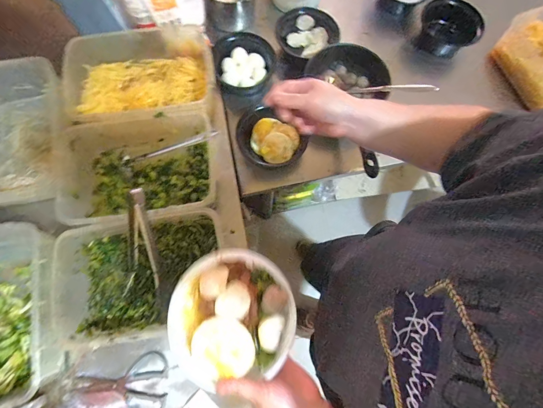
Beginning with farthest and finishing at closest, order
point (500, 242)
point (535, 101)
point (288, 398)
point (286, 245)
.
point (286, 245) > point (535, 101) > point (288, 398) > point (500, 242)

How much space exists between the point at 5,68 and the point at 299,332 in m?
1.33

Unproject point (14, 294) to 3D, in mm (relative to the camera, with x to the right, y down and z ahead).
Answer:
(-536, 190, 594)

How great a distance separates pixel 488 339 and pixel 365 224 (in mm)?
1373

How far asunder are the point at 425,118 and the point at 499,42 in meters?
0.70

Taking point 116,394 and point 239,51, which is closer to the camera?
point 116,394

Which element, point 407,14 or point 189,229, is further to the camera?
point 407,14

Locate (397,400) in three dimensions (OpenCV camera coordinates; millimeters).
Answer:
(115, 180, 261)

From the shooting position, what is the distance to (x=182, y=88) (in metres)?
0.69

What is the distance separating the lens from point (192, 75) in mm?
703

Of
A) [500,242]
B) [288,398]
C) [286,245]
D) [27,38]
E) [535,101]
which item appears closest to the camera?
[500,242]

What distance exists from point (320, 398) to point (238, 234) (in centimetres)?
36.0

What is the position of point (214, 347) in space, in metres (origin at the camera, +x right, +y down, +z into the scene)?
(-0.070, 0.177, 0.351)

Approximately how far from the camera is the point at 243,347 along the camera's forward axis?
352 mm

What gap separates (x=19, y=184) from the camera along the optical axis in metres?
0.61

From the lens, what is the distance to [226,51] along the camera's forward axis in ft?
2.57

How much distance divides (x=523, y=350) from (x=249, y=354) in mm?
269

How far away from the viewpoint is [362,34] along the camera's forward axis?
98.2cm

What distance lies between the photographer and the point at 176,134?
0.66 m

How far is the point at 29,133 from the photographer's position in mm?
688

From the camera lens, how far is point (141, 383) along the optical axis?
1.862ft

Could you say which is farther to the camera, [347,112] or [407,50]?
[407,50]

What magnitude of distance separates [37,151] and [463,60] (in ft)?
4.03
